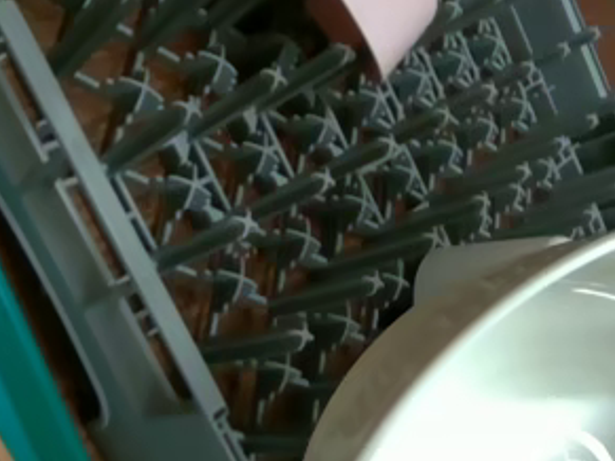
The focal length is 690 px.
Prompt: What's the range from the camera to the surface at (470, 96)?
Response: About 50.5 cm.

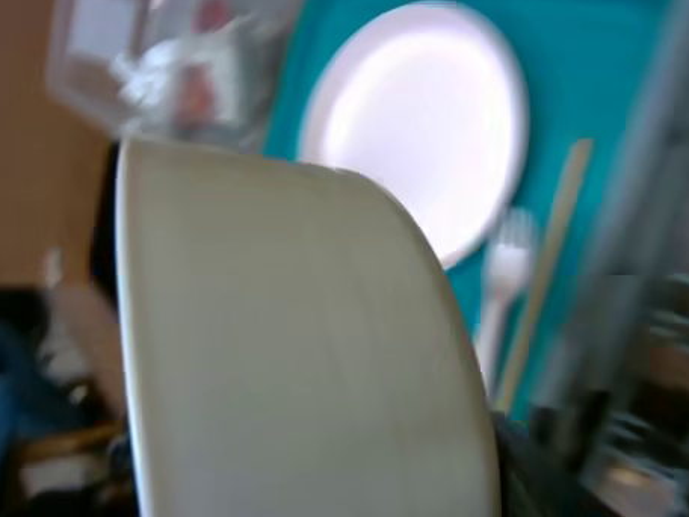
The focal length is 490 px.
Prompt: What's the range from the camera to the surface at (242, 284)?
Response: About 6.3 cm.

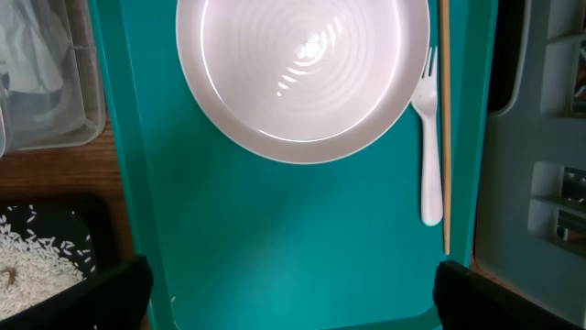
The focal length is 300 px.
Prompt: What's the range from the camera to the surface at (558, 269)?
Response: About 22.1 cm.

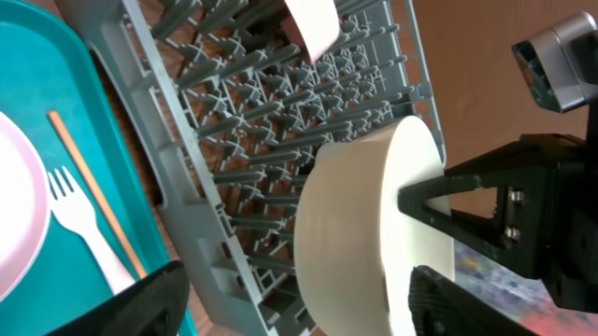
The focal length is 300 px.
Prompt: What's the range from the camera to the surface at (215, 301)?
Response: About 30.1 cm.

